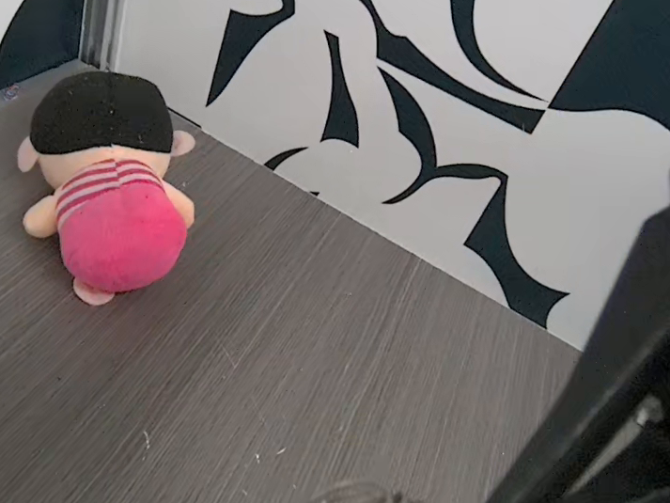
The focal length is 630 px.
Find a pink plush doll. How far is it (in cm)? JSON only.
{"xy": [103, 141], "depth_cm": 48.4}
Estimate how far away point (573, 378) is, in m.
0.12
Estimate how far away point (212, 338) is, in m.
0.48
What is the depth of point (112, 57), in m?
0.75
